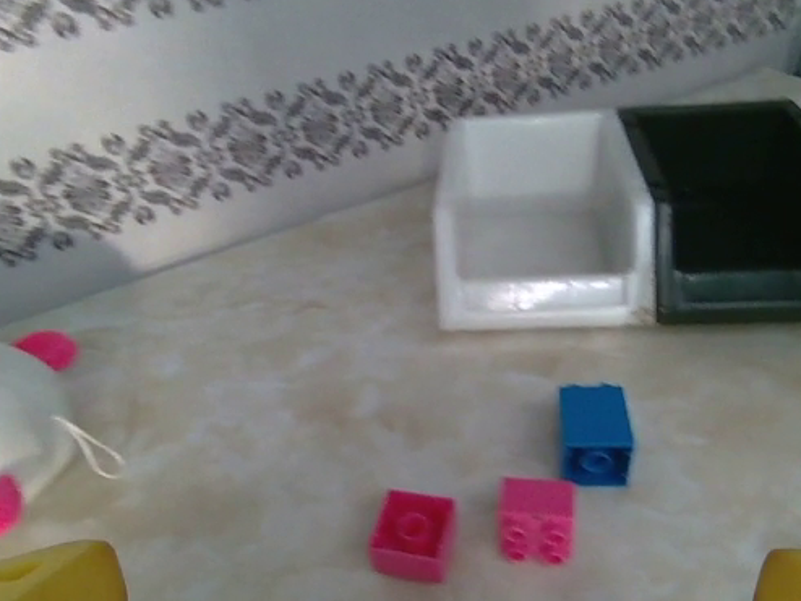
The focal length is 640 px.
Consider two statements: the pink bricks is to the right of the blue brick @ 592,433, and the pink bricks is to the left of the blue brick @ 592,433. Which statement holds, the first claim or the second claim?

The second claim.

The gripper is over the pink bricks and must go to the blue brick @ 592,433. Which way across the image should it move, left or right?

Right.

